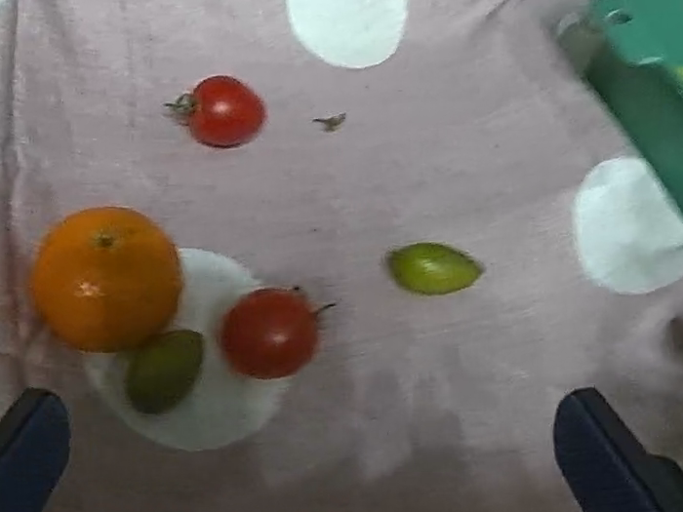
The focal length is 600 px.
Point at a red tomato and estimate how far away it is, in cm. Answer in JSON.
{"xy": [271, 330], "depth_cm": 16.9}
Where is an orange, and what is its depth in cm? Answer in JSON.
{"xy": [109, 272], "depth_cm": 15.0}
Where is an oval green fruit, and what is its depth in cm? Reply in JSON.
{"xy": [163, 370], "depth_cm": 15.9}
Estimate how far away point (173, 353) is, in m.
0.16
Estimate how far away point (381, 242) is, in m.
0.23
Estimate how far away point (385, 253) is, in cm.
22.4
